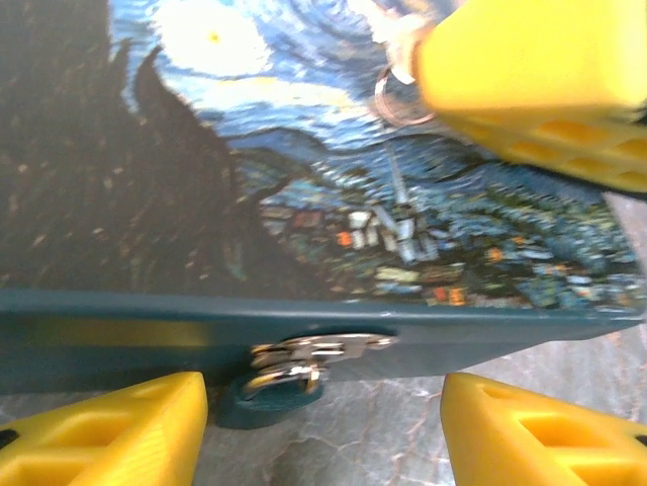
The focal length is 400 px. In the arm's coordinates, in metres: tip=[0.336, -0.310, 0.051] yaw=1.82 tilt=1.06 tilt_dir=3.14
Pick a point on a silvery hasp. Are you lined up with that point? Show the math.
Silvery hasp: pixel (318, 352)
Going straight down, the gripper lands at: (323, 391)
Offset right in the image ≈ -0.011 m
Offset up in the image ≈ 0.002 m
Image right, in the arm's axes = (cos(yaw), sin(yaw)) = (cos(1.82), sin(1.82)) = (-0.247, 0.969)
Image up, in the arm's axes = (-sin(yaw), cos(yaw)) = (-0.969, -0.247)
Move = offset right · image right + offset up · image up = -0.011 · (-0.247, 0.969) + 0.002 · (-0.969, -0.247) = (0.001, -0.011) m
New position = tip + move = (0.336, -0.310) + (0.001, -0.011) = (0.337, -0.321) m
Length of the move = √(0.001² + (-0.011)²) = 0.011 m
Lined up (within 0.02 m)? 0.011 < 0.02, so yes
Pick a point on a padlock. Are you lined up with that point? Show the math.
Padlock: pixel (265, 400)
Going straight down, the gripper lands at: (323, 391)
Offset right in the image ≈ -0.012 m
Offset up in the image ≈ -0.002 m
Image right, in the arm's axes = (cos(yaw), sin(yaw)) = (cos(1.82), sin(1.82)) = (-0.247, 0.969)
Image up, in the arm's axes = (-sin(yaw), cos(yaw)) = (-0.969, -0.247)
Move = offset right · image right + offset up · image up = -0.012 · (-0.247, 0.969) + (-0.002) · (-0.969, -0.247) = (0.005, -0.011) m
New position = tip + move = (0.336, -0.310) + (0.005, -0.011) = (0.341, -0.321) m
Length of the move = √(0.005² + (-0.011)²) = 0.012 m
Lined up (within 0.02 m)? 0.012 < 0.02, so yes
